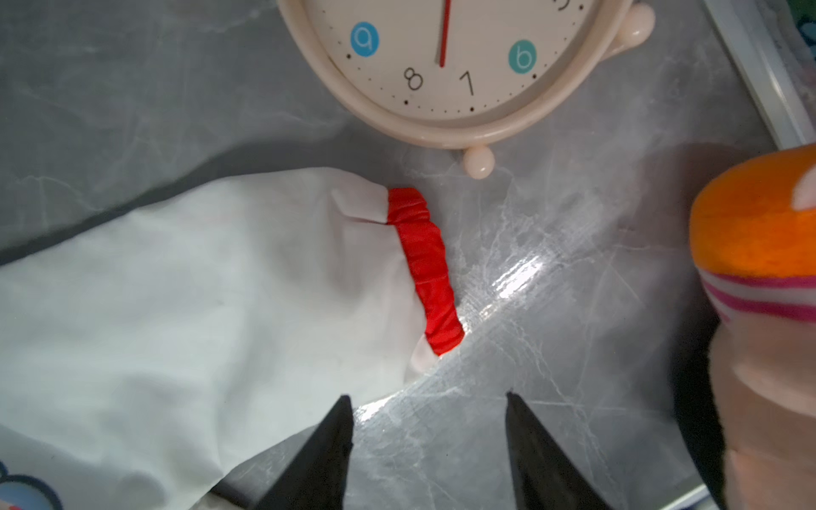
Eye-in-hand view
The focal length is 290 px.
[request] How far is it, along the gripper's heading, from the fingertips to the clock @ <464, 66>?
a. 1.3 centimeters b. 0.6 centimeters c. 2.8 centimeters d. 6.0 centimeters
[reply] d. 6.0 centimeters
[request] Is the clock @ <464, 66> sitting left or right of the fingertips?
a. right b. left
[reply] a. right
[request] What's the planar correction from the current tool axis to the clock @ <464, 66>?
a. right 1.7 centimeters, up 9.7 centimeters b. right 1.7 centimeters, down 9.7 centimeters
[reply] a. right 1.7 centimeters, up 9.7 centimeters
